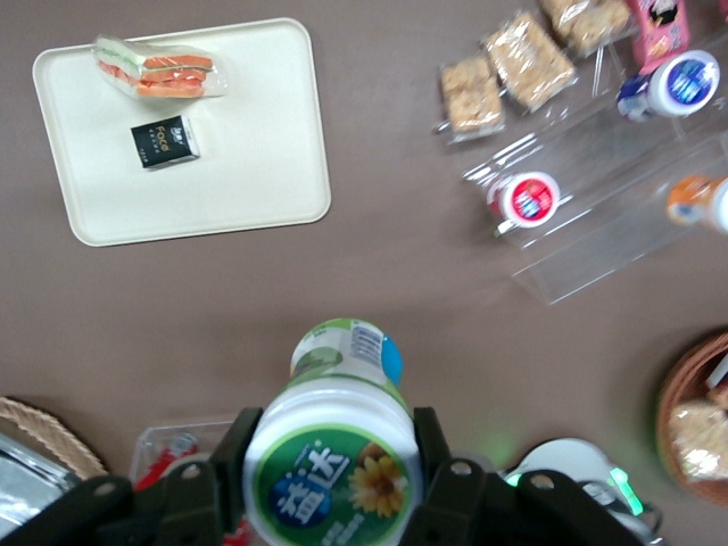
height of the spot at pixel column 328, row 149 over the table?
0 mm
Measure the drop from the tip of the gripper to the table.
485 mm
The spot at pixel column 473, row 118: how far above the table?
55 mm
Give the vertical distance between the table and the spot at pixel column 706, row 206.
213 mm
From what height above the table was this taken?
625 mm
